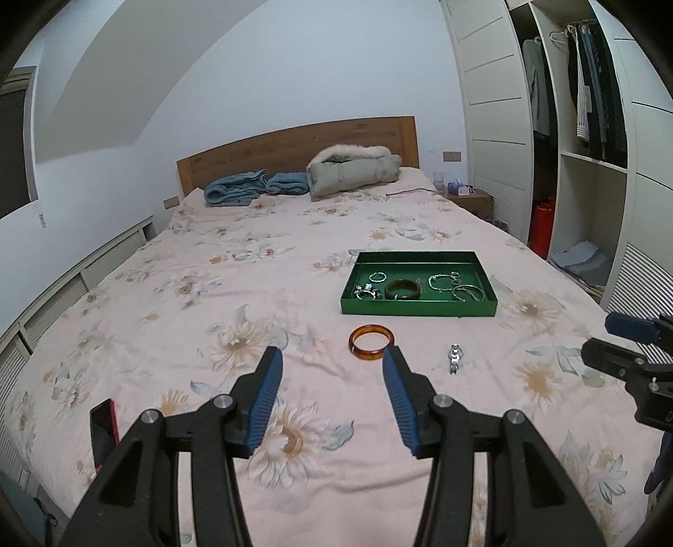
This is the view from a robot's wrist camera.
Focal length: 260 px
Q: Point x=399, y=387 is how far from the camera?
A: approx. 9.2 cm
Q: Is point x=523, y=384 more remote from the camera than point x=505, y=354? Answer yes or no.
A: no
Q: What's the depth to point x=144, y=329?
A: approx. 52.4 cm
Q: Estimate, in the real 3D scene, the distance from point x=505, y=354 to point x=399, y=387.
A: approx. 35.2 cm
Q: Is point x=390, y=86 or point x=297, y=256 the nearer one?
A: point x=297, y=256
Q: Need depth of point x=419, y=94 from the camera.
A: approx. 150.1 cm
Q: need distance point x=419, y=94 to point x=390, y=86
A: approx. 23.5 cm
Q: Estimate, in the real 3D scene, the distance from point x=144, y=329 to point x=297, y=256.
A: approx. 49.0 cm
